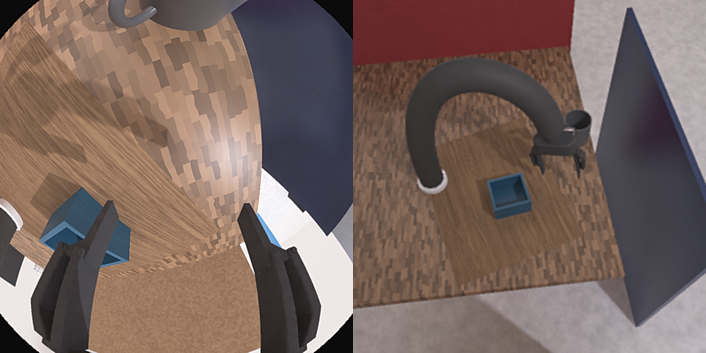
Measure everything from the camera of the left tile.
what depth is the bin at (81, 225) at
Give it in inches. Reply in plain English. The depth of the bin at (81, 225) is 4.9 in.
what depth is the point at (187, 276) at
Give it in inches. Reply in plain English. The depth of the point at (187, 276) is 19.6 in.
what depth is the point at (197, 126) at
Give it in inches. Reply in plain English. The depth of the point at (197, 126) is 5.5 in.
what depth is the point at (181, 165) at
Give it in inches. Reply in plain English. The depth of the point at (181, 165) is 6.4 in.
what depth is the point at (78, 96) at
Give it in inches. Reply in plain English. The depth of the point at (78, 96) is 3.8 in.
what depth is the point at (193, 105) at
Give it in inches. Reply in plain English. The depth of the point at (193, 105) is 5.0 in.
